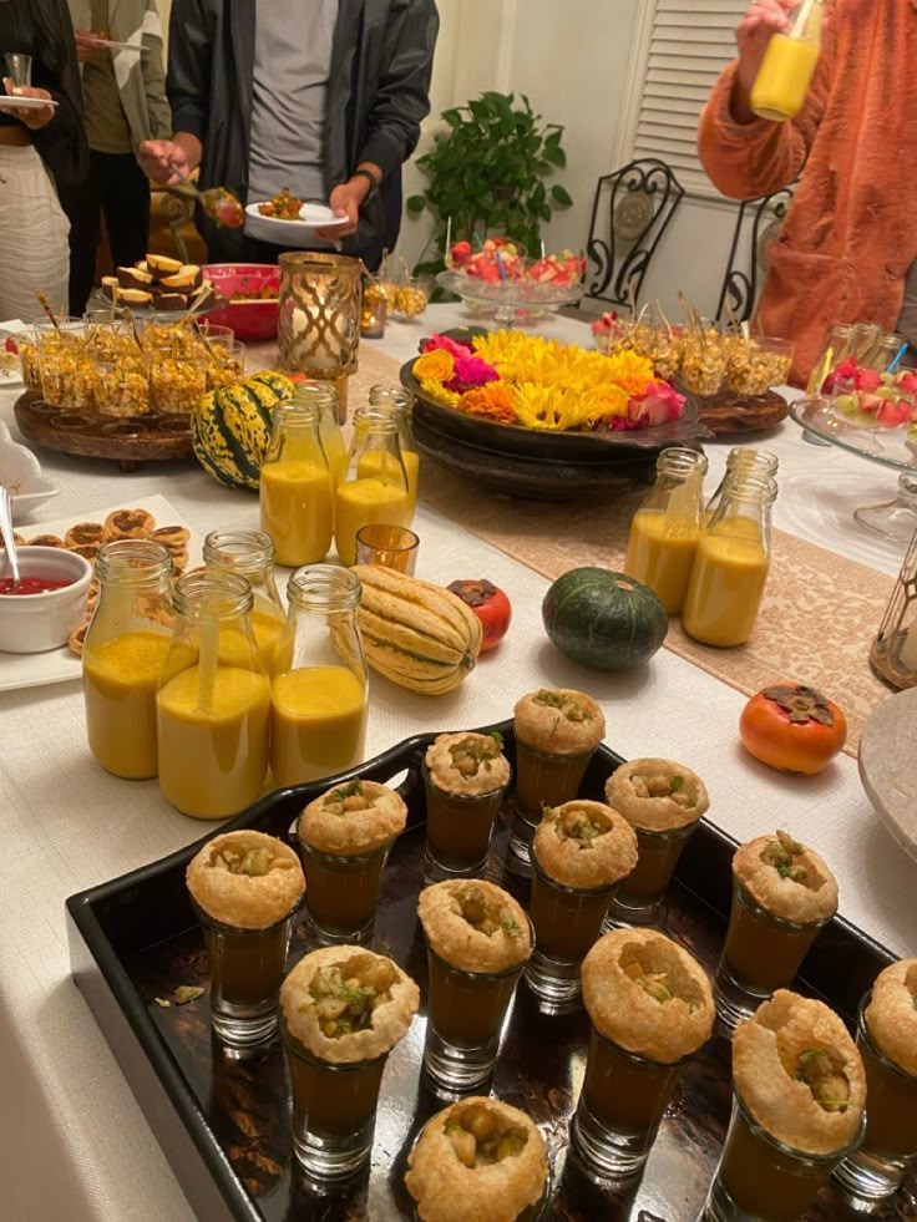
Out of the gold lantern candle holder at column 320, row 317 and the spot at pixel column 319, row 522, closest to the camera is the spot at pixel column 319, row 522.
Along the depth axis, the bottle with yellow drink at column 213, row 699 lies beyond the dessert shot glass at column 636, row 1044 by 0.14 m.
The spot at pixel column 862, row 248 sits 1.59 m from the camera.
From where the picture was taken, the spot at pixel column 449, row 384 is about 1.13 m away.
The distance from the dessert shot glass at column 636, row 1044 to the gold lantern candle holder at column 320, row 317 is 0.81 m.
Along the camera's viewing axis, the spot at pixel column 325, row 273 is 1.23 m out.
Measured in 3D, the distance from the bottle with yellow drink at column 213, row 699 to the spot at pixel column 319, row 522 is 0.27 m.
